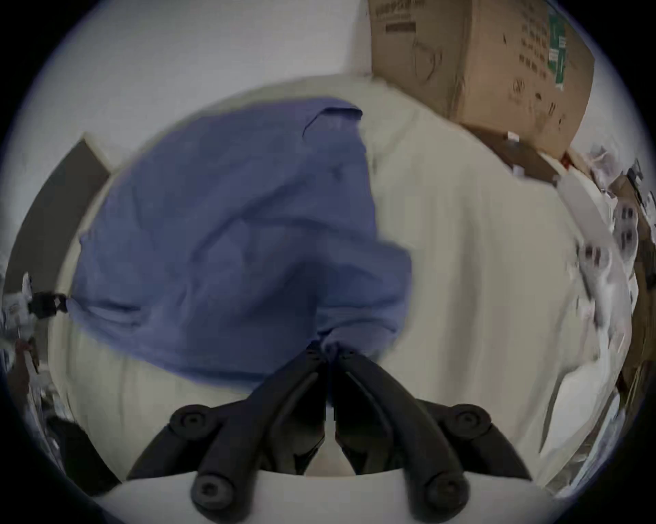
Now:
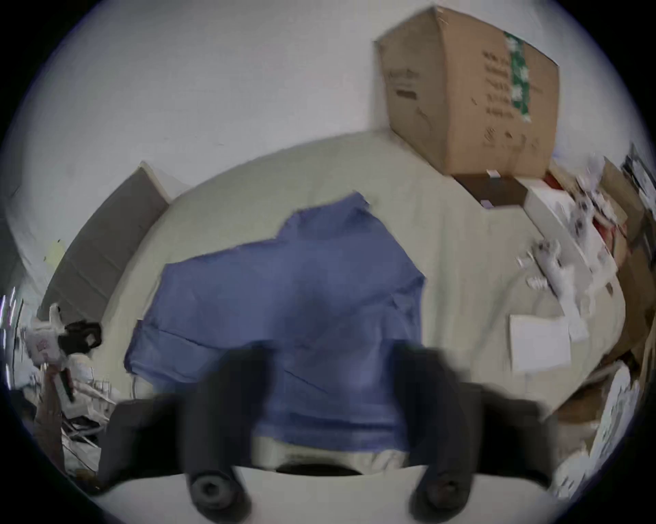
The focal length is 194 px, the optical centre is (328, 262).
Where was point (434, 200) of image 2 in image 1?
[442, 146]
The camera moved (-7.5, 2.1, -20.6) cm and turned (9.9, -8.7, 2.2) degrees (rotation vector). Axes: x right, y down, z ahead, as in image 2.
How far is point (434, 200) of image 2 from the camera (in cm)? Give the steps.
Same point in image 1: (442, 146)
Lens distortion: too large to triangulate
Depth by eye: about 41.1 cm
